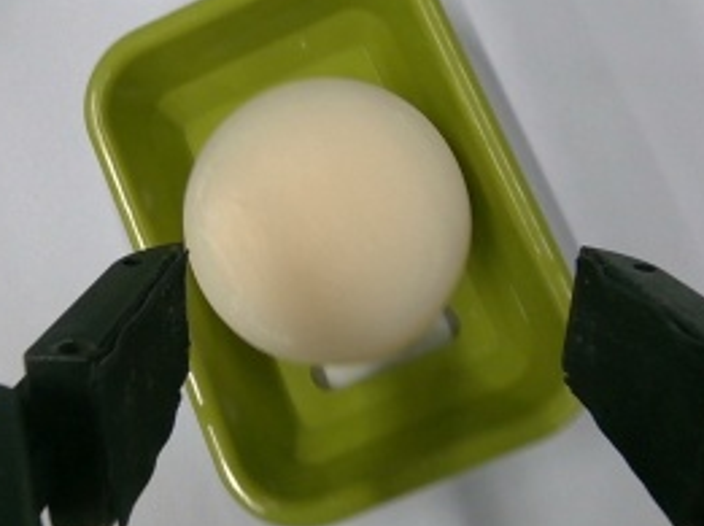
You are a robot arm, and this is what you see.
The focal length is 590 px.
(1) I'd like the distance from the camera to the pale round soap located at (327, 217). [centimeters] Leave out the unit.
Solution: 12.8
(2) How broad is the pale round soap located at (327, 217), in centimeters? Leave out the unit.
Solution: 6.5
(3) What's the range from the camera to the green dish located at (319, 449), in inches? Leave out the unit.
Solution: 6.0
